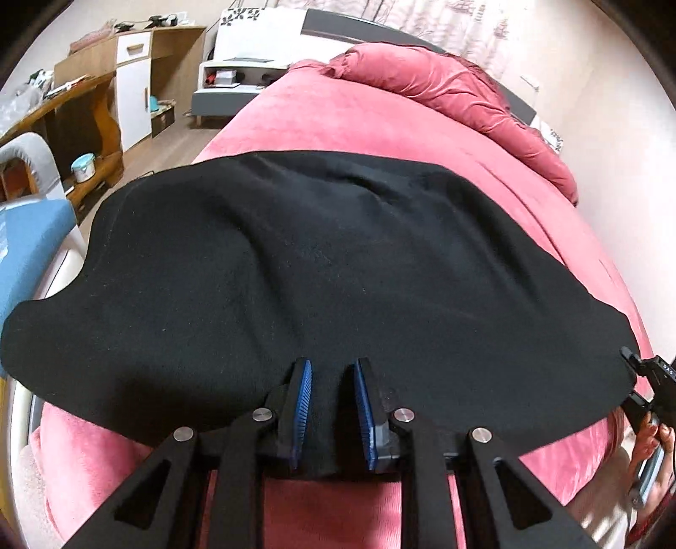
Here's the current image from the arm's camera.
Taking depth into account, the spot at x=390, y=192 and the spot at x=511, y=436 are 19.4cm apart.
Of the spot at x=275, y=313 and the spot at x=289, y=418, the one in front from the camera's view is the spot at x=289, y=418.
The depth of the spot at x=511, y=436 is 11.2cm.
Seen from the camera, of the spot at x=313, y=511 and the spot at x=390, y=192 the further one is the spot at x=390, y=192.
